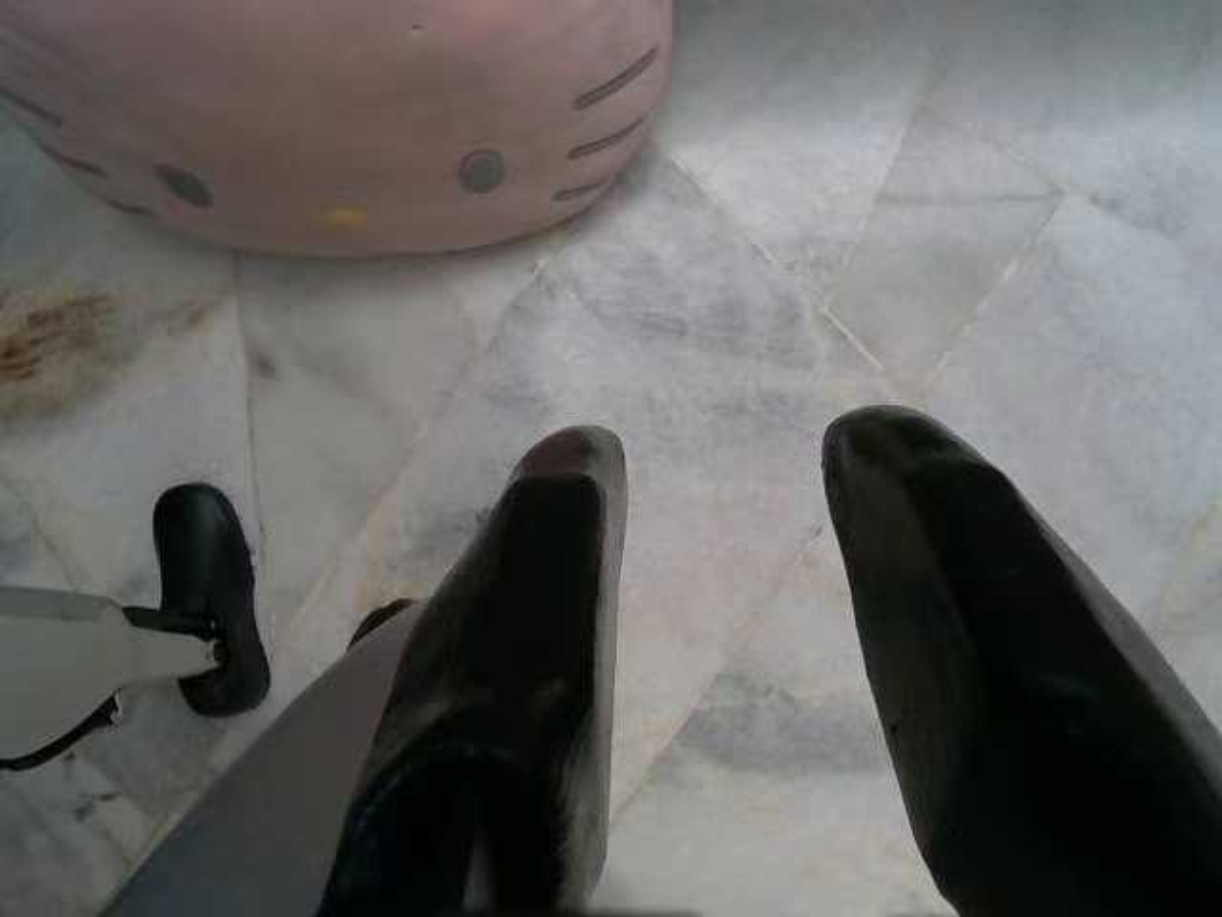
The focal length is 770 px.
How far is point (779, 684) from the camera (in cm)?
63.2
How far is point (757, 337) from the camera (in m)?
0.632
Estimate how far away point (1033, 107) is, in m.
0.629
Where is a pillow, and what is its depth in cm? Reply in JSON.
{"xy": [325, 113], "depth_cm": 43.1}
